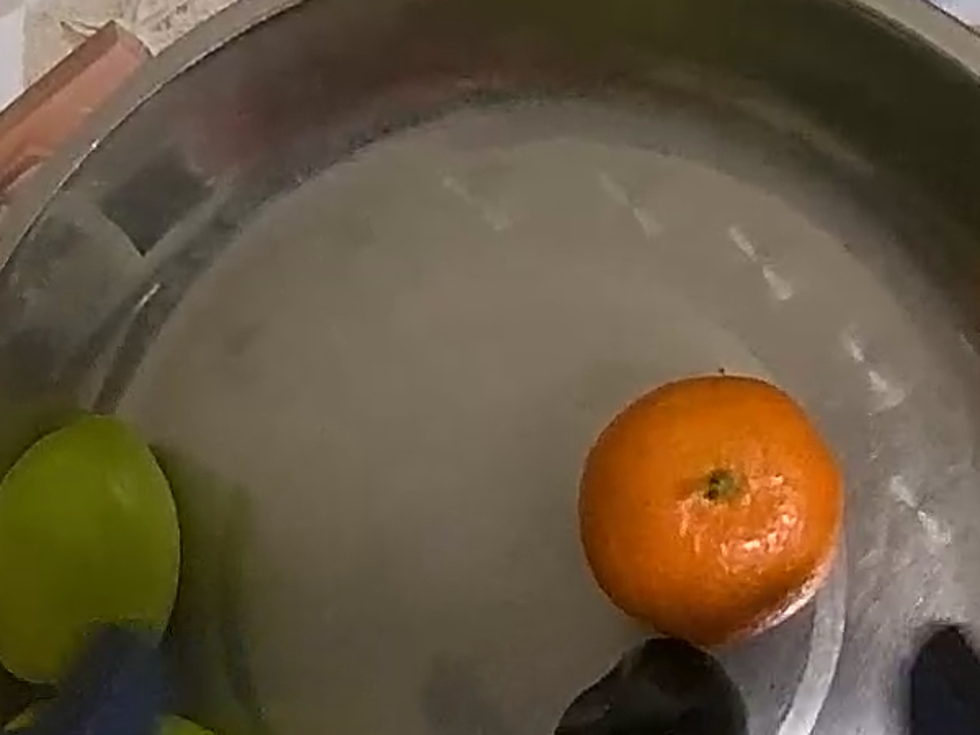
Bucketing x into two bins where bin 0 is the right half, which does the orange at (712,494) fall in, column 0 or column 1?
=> column 0
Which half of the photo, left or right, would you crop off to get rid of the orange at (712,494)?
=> right
